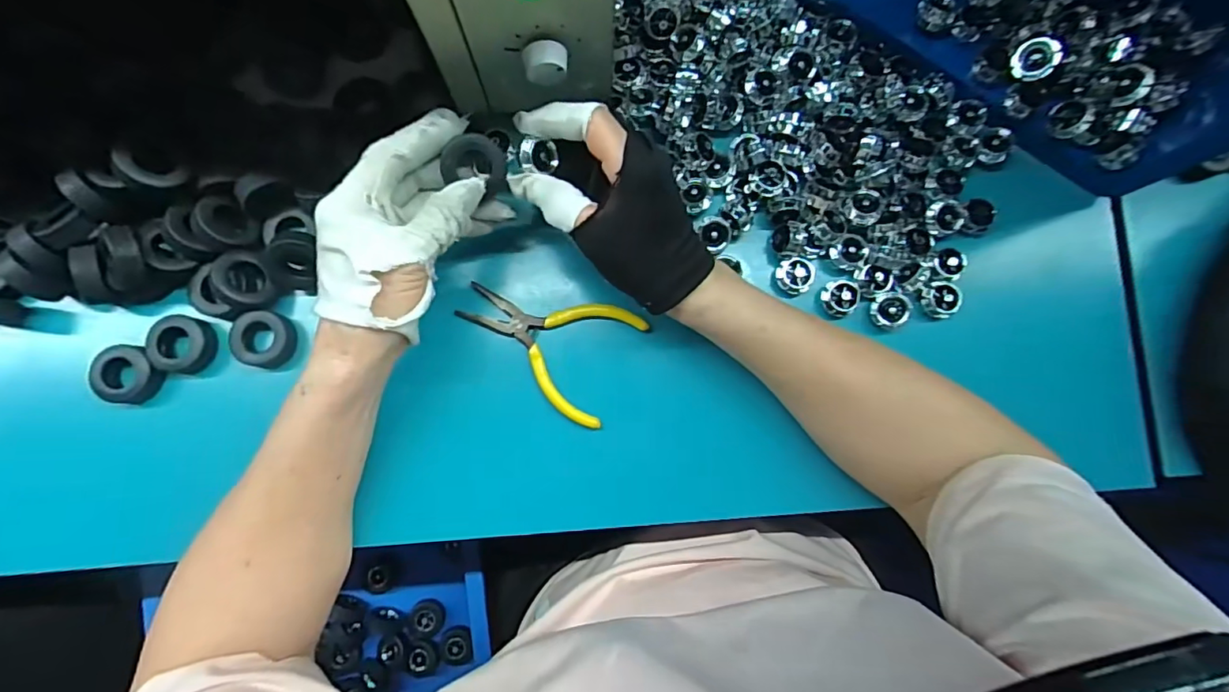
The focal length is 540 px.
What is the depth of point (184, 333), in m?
0.35
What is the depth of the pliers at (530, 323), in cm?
37.0
